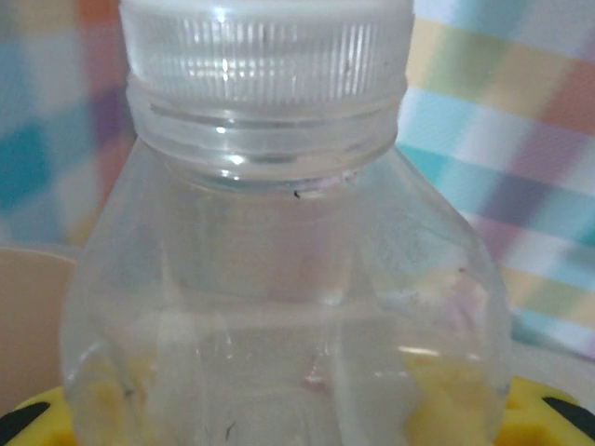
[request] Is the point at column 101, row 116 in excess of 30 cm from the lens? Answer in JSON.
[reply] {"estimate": true}
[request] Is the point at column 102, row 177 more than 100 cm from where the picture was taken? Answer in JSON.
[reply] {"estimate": false}
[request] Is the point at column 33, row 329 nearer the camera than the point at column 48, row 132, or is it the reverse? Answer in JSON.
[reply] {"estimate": "point at column 33, row 329"}
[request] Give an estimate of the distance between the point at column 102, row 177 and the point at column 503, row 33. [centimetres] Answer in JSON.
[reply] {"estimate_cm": 61.9}
